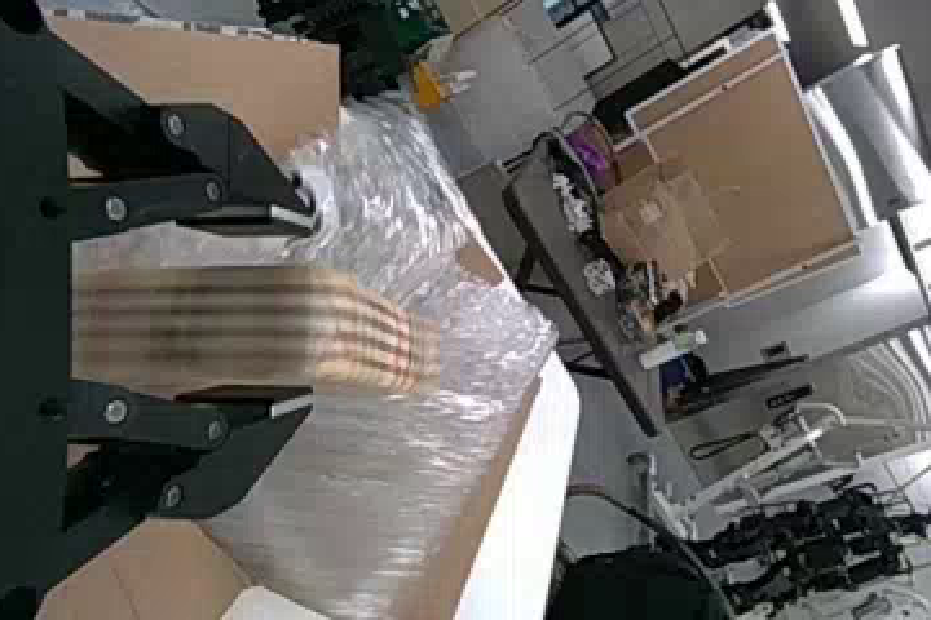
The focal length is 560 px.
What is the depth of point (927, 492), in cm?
480.4
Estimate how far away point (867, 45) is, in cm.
442.5
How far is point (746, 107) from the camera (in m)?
3.12
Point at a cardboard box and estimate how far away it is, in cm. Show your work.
Location: (660, 220)
Edge pixels: (637, 176), (694, 265)
Size in pixels = sqrt((694 - 637)^2 + (265 - 176)^2) = 106 px
Actual size ≈ 34.7 cm
Distance from the camera = focal length * actual size / size in pixels = 560 * 34.7 / 106 = 183.3 cm
